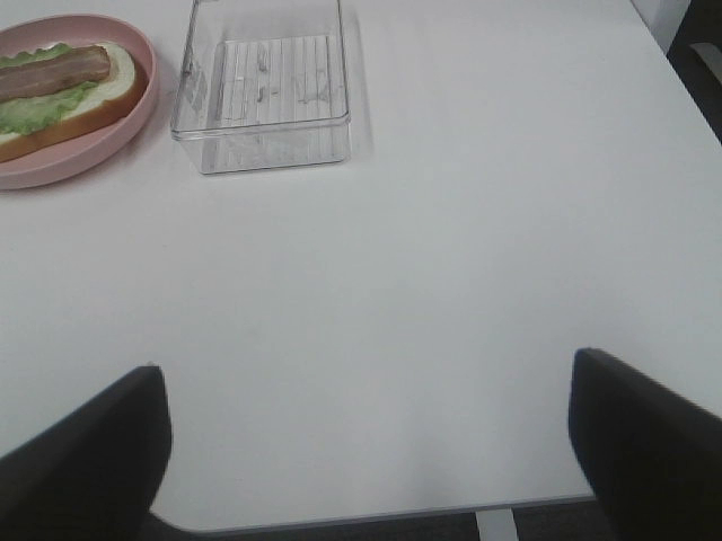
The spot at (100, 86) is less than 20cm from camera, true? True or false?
false
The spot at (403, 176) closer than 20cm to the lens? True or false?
false
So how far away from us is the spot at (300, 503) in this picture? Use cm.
30.8cm
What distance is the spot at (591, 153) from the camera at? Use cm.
43.5cm
